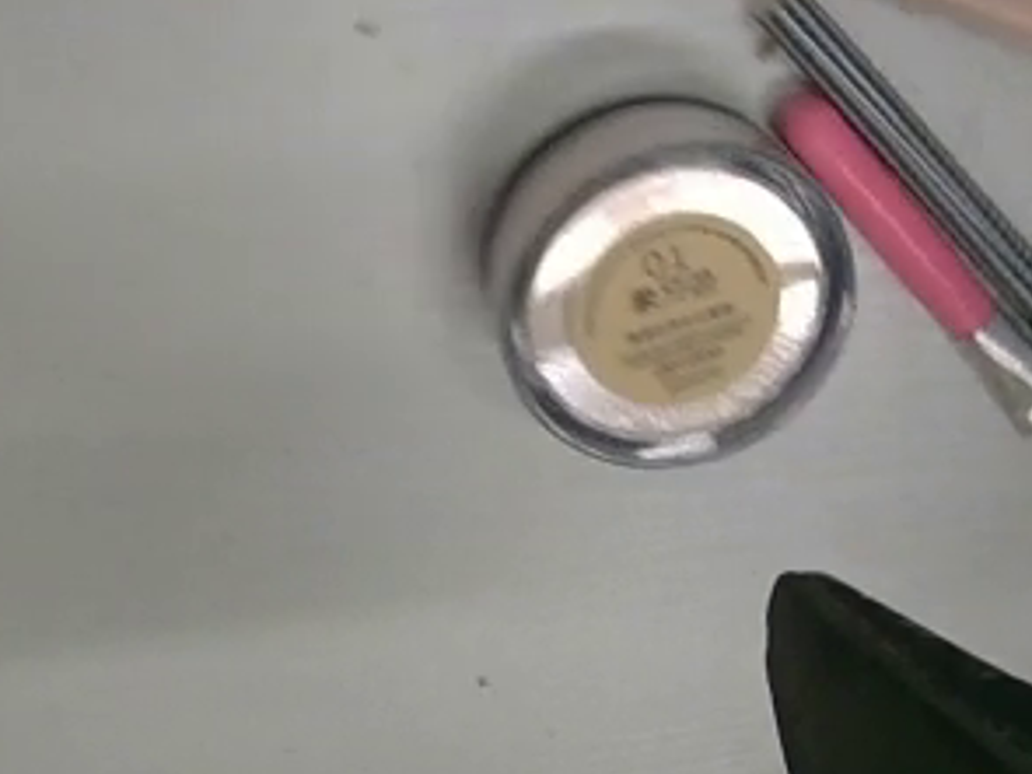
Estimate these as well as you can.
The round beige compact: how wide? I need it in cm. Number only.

6.5

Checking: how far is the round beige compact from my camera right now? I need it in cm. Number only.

23.3

